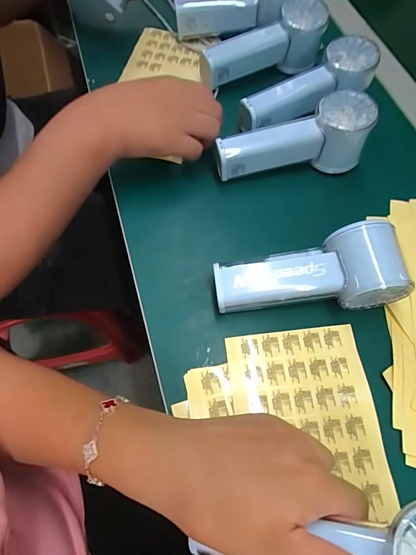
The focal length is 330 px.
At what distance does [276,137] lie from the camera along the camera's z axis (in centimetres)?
31.5

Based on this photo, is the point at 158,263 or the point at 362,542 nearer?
the point at 362,542

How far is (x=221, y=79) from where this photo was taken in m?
0.374

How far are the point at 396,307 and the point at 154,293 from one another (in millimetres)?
208

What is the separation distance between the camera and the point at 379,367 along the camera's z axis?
26.5cm

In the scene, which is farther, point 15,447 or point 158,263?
point 158,263

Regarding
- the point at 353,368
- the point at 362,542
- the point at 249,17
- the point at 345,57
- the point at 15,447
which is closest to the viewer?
the point at 362,542

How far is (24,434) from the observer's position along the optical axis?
0.214 metres

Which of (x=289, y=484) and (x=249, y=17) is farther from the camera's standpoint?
(x=249, y=17)

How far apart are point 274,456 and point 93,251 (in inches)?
15.48

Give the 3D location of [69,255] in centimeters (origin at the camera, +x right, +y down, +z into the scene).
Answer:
(-19.9, -3.1, 47.1)

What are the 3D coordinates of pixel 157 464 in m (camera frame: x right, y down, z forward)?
(-0.026, 0.096, 0.169)

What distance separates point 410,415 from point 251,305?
146 millimetres

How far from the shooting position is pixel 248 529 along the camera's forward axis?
0.494 feet

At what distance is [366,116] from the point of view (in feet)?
1.030

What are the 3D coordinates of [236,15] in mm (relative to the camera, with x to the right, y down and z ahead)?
(35, -321, 402)

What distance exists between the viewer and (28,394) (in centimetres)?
22.3

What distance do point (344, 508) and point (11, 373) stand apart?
23.5cm

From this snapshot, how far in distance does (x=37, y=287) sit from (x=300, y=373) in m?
0.397

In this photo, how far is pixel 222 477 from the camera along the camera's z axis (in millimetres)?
161

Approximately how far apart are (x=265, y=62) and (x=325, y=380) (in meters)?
0.357

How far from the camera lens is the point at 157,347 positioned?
27.2 centimetres

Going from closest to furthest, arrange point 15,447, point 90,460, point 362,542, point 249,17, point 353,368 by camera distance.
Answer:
point 362,542
point 90,460
point 15,447
point 353,368
point 249,17
